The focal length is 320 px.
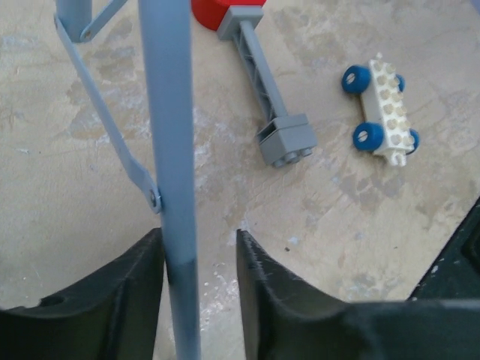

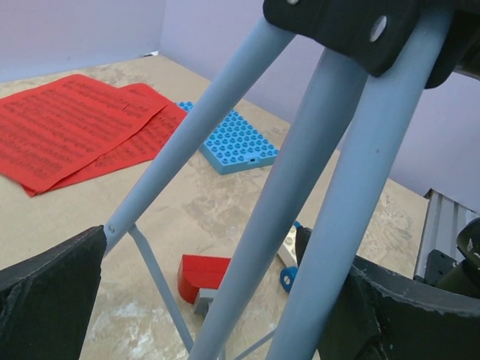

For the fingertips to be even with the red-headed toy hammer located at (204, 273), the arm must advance 6.6cm.
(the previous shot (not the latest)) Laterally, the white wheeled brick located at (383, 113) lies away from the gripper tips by 16.7cm right.
